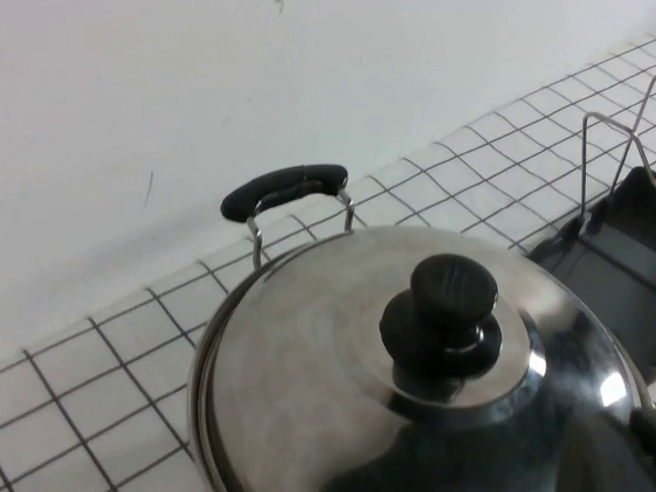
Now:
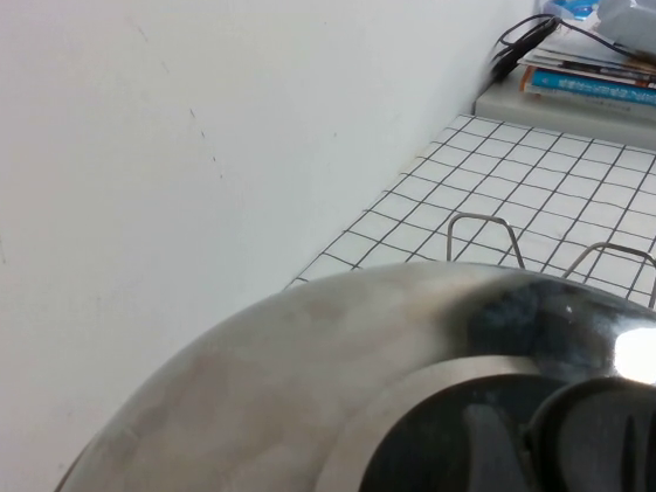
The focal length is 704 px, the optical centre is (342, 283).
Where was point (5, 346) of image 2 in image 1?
[290, 80]
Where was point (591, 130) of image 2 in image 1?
out of view
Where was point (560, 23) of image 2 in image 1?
out of view
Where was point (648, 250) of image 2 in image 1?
out of view
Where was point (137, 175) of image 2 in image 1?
out of view
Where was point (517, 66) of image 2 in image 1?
out of view
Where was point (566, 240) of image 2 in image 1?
out of view
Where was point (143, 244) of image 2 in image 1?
[396, 35]
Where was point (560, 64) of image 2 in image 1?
out of view
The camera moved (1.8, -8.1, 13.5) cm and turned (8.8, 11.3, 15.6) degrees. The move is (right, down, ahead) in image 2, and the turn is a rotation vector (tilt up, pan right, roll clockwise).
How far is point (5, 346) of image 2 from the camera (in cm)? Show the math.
In image 1: (290, 80)
Lens distortion: small
With the camera's turn undone = (290, 80) rotated by (-8.8, -11.3, -15.6) degrees = (112, 227)
Parallax in y = 227 − 346 = -119 px
Pixels from centre = 227 − 283 = -56 px
Depth = (focal length × move down − pixels from centre × move ahead) ÷ parallax = (704 × (-8.1) − (-56) × 13.5) ÷ (-119) = (-5702.4 − (-756)) ÷ (-119) = -4946.4 ÷ (-119) = 41.6 cm
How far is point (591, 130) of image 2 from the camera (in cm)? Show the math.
In image 1: out of view, so can't triangulate
Depth ≈ 109.0 cm
